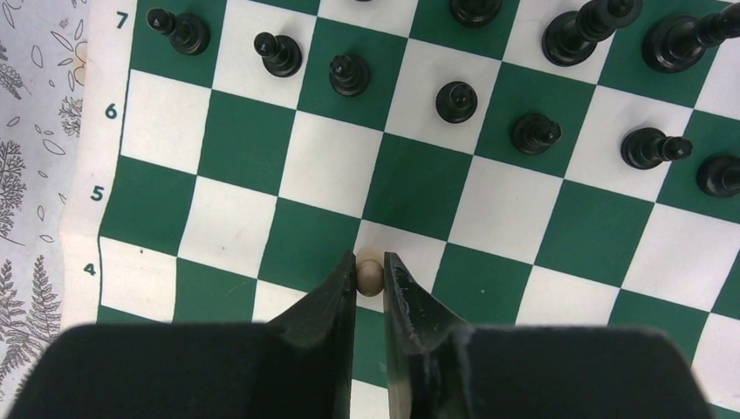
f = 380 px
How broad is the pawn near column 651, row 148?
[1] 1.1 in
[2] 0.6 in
2

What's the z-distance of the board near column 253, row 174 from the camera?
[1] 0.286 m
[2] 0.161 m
2

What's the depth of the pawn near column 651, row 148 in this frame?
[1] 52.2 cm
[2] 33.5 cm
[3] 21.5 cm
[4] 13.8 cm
4

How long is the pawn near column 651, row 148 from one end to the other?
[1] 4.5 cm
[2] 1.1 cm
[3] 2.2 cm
3

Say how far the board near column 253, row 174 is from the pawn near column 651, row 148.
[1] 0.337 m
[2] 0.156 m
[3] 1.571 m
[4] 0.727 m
2

